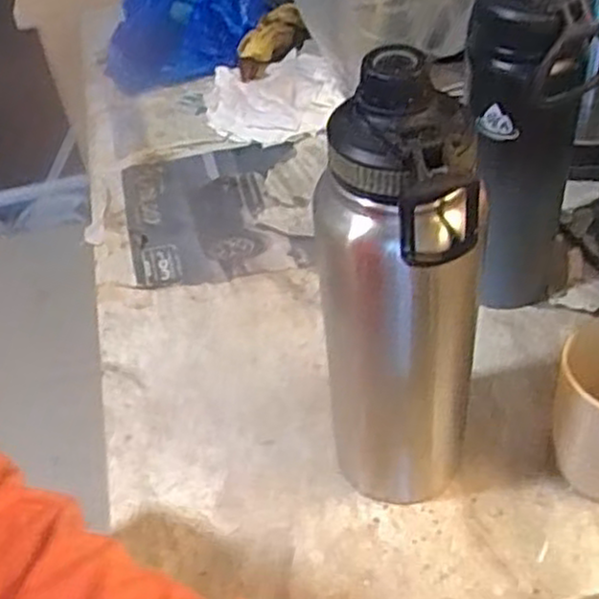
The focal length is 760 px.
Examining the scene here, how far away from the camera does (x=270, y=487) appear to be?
20.13 inches

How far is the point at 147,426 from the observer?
0.559 m

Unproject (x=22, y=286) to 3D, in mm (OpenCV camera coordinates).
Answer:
(-767, -38, 2159)

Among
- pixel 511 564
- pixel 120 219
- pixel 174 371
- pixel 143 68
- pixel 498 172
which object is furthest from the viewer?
pixel 143 68

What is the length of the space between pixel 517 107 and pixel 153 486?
1.141 ft

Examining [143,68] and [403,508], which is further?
[143,68]

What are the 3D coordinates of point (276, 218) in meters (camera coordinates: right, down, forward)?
(-0.021, -0.075, 0.699)

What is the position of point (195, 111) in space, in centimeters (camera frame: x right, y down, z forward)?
(-11.7, -21.1, 86.0)

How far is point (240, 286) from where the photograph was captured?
658mm

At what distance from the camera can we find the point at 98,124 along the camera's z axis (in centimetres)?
86.5

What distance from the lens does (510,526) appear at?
1.553 feet

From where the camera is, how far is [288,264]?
0.667m

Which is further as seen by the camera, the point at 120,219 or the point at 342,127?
the point at 120,219

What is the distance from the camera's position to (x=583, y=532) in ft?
1.524

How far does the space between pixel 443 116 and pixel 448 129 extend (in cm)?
1.3

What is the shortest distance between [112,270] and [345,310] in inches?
13.51

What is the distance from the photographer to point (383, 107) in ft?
1.082

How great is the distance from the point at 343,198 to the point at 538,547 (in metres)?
0.261

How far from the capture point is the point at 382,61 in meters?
0.329

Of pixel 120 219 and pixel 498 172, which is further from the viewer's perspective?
pixel 120 219

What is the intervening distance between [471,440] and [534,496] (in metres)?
0.063

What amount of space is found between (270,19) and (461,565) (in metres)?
0.698

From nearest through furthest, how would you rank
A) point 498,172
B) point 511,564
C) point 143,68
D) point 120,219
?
point 511,564 < point 498,172 < point 120,219 < point 143,68
